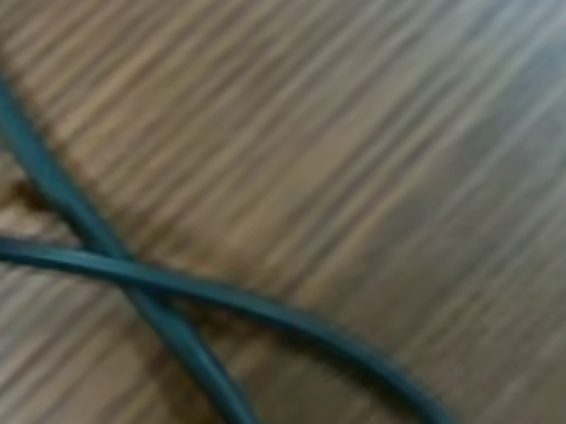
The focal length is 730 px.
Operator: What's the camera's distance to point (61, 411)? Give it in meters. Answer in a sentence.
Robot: I'd estimate 0.096 meters.
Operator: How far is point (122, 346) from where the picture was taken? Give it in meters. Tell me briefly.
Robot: Roughly 0.098 meters.
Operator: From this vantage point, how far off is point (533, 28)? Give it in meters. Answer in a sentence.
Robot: Point (533, 28) sits about 0.108 meters away.
